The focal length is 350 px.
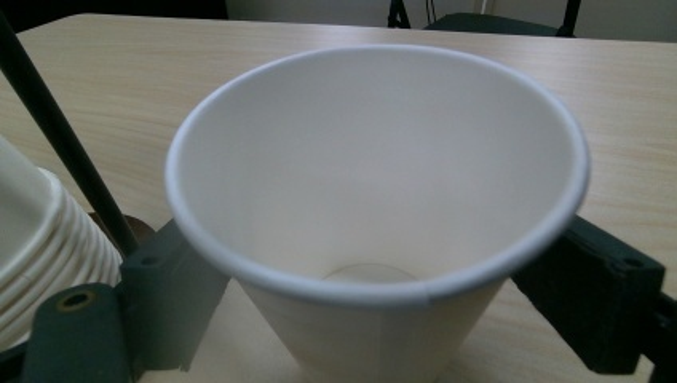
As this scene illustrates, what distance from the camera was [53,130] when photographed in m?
0.094

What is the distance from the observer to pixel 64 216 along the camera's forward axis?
0.111m

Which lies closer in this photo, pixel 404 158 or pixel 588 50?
pixel 404 158

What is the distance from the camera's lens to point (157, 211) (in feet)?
0.609

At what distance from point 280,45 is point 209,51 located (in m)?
0.073

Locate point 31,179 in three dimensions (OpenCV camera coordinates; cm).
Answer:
(-9.2, -0.3, 10.4)

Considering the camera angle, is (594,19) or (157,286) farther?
(594,19)

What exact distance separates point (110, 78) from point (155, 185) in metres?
0.194

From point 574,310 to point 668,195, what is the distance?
14.7 centimetres

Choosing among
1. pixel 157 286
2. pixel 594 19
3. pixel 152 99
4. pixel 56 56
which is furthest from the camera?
pixel 594 19

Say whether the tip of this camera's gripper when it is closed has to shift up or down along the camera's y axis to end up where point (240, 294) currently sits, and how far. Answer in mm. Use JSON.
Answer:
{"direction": "down", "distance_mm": 36}

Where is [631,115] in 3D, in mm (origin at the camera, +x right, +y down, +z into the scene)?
(186, -48, 219)

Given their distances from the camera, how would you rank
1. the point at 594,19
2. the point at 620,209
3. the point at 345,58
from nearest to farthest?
the point at 345,58 → the point at 620,209 → the point at 594,19

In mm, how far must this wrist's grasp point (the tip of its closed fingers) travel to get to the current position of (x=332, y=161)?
21

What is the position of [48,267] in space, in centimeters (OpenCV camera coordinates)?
(-8.6, 2.3, 10.3)

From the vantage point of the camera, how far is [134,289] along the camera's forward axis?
60 millimetres

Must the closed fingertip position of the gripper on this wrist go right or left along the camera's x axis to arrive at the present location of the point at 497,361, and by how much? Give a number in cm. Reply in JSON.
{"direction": "right", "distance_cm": 4.5}

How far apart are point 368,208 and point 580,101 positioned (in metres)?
0.210

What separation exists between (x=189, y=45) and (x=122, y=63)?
0.227 feet

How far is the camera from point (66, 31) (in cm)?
45.5

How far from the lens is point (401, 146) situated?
11.4cm

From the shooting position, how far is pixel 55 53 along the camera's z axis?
393 mm

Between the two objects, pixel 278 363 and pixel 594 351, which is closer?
pixel 594 351

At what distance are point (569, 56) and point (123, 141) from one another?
356 millimetres

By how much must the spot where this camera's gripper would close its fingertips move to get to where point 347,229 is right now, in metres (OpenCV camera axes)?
(-0.006, 0.006, 0.007)

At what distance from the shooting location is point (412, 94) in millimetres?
106

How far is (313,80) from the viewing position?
0.343 feet
